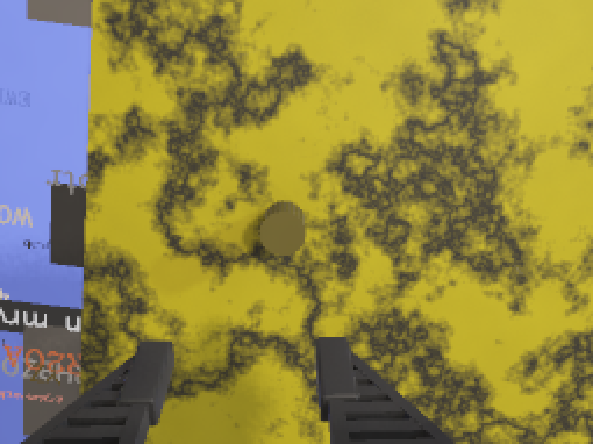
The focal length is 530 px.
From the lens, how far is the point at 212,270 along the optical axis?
0.257 m

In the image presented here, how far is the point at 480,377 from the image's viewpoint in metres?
0.268

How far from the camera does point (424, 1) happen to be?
23.0 centimetres

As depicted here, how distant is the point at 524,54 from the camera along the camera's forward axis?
23.4 cm

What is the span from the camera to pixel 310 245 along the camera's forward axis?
0.254 metres

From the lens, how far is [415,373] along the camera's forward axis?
26.8 centimetres

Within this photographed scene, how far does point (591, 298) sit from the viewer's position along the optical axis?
0.259 metres

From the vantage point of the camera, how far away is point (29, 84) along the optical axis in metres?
0.239
